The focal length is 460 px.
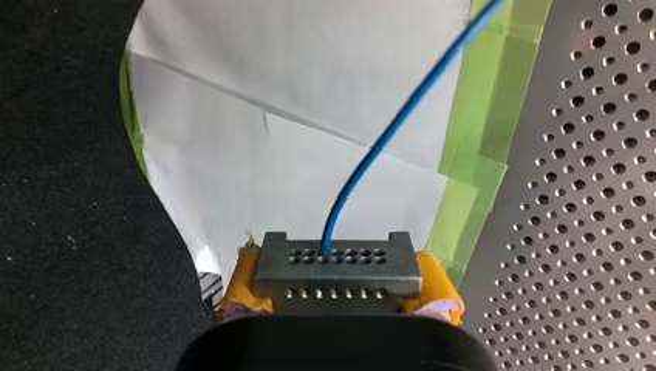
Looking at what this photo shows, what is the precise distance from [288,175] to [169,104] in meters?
0.165

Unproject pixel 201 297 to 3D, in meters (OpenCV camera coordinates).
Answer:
(-0.188, 0.145, 0.685)

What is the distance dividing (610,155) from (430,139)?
0.423 ft

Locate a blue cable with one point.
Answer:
[387,135]

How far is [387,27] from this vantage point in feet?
1.205

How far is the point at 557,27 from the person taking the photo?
310mm

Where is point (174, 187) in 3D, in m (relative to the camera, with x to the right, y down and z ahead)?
(-0.200, -0.014, 0.597)

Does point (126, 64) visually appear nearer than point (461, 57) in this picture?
No

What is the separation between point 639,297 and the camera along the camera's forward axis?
36.0 cm

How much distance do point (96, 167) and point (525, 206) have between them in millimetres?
474

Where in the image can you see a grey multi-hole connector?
(336,268)

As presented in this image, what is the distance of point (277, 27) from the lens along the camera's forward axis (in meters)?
0.418

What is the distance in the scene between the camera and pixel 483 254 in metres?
0.411

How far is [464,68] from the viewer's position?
35.1cm

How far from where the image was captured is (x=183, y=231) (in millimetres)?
636

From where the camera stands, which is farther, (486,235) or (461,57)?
(486,235)

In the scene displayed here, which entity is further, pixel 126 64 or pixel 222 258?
pixel 222 258

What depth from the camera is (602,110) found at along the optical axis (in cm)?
31.9

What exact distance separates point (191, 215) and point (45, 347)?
21.5cm
